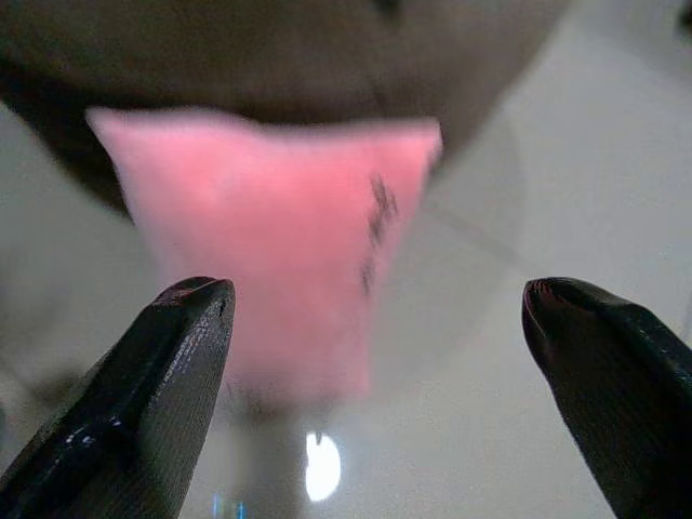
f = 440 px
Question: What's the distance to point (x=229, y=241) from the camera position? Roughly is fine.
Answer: Around 374mm.

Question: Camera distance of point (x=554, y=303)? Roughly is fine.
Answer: Around 90mm.

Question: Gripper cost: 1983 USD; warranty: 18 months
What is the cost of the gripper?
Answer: 1983 USD

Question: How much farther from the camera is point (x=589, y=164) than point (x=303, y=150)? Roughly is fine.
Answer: Around 459mm.

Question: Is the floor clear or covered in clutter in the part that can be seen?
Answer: The visible floor is mostly clear.

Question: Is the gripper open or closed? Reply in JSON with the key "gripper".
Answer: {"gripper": "open"}

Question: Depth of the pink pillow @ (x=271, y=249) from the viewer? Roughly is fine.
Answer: Around 381mm.

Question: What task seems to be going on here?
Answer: The gripper seems to be either reaching for a small pink pillow or letting go of it.

